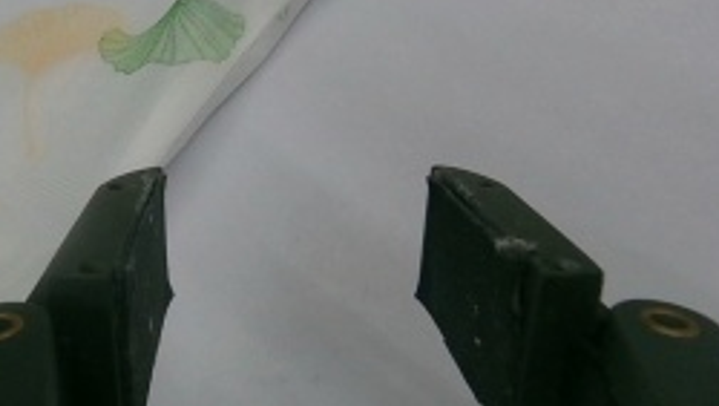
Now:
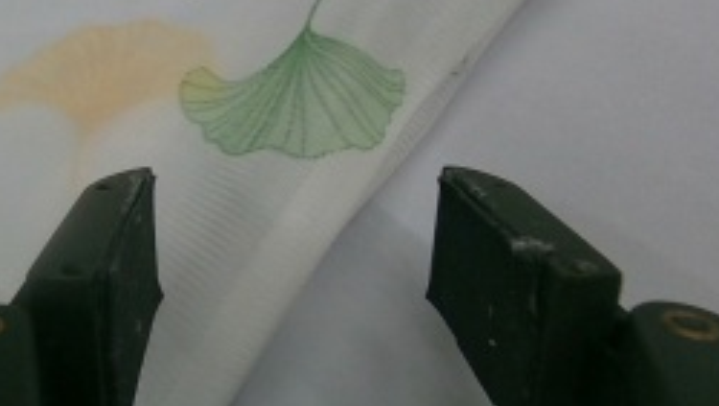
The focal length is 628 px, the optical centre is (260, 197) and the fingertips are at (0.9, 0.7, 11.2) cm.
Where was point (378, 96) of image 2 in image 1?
[225, 30]
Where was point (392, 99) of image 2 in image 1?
[236, 32]
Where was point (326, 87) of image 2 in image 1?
[189, 23]
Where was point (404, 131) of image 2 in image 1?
[243, 50]
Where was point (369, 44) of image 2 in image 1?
out of view
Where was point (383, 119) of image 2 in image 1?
[230, 44]
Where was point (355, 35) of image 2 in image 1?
out of view
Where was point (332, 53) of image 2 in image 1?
[193, 2]
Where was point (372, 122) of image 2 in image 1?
[221, 45]
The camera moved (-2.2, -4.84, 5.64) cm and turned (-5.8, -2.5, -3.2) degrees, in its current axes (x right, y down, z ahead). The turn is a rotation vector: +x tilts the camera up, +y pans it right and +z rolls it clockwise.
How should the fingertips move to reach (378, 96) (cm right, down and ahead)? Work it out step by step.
Match in image 1: (225, 30)
Lens distortion: small
Corrected for the turn = (225, 30) rotated by (5.8, 2.5, 3.2) degrees = (263, -41)
Parallax in y = -41 - 96 = -137 px
Pixels from centre = -41 - 197 = -238 px
Depth = (focal length · move down - pixels from centre · move ahead) / parallax = (628 · (-4.84) - (-238) · 5.64) / (-137) = (-3039.52 - (-1342.32)) / (-137) = -1697.2 / (-137) = 12.4 cm
Right of the camera = (x - centre x) · depth / focal length = (378 - 260) · 12.4 / 628 = 2.3 cm
Down from the camera = (y - centre y) · depth / focal length = (96 - 197) · 12.4 / 628 = -2.0 cm
From the fingertips = (right, down, depth) - fingertips = (2.3, -2.0, 12.4) - (0.9, 0.7, 11.2) = (1.4, -2.7, 1.2) cm
Is that point where the fingertips would close? no
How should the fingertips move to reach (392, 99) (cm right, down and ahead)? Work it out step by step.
Match in image 1: (236, 32)
Lens distortion: small
Corrected for the turn = (236, 32) rotated by (5.8, 2.5, 3.2) degrees = (274, -38)
Parallax in y = -38 - 99 = -137 px
Pixels from centre = -38 - 197 = -235 px
Depth = (focal length · move down - pixels from centre · move ahead) / parallax = (628 · (-4.84) - (-235) · 5.64) / (-137) = (-3039.52 - (-1325.4)) / (-137) = -1714.12 / (-137) = 12.5 cm
Right of the camera = (x - centre x) · depth / focal length = (392 - 260) · 12.5 / 628 = 2.6 cm
Down from the camera = (y - centre y) · depth / focal length = (99 - 197) · 12.5 / 628 = -2.0 cm
From the fingertips = (right, down, depth) - fingertips = (2.6, -2.0, 12.5) - (0.9, 0.7, 11.2) = (1.7, -2.7, 1.3) cm
Is that point where the fingertips would close? no
